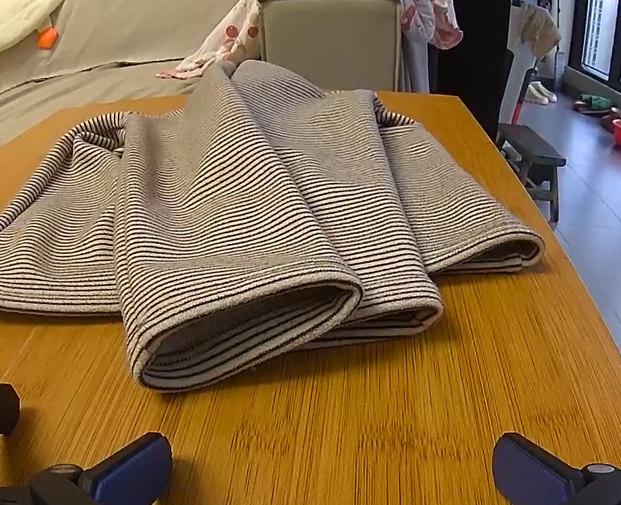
Q: For the log: distance between the surface at (516, 491) and the surface at (103, 400), in centimeters? Tell me briefly.
A: Just about 15 centimetres.
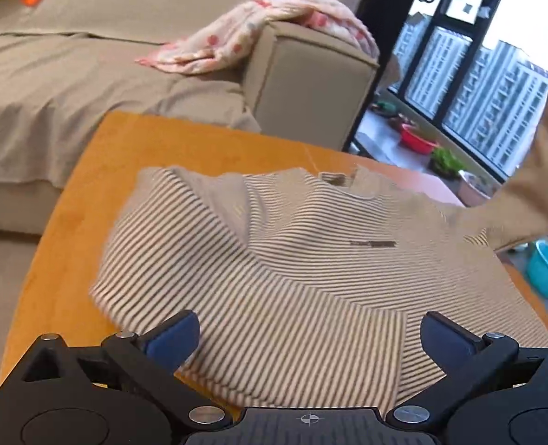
Q: For the log: distance between the surface at (460, 389) and the surface at (300, 113), in centimeters? Tell me briefly.
A: Just about 71 centimetres.
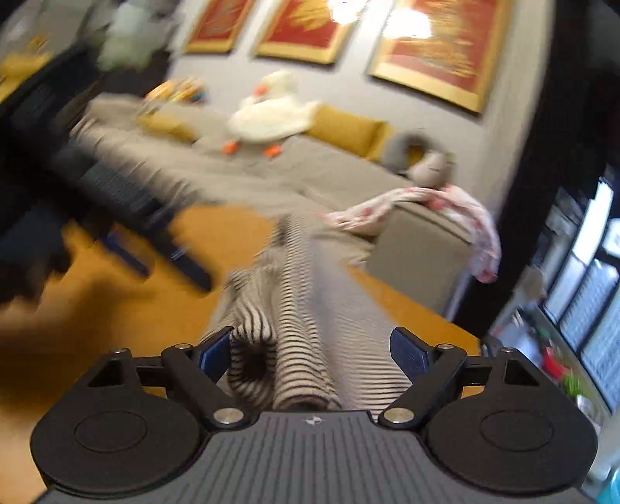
Q: For the log: distance between the surface at (158, 232) and the surface at (117, 372), in centimeters? Tell me briefly.
A: Just about 8 centimetres.
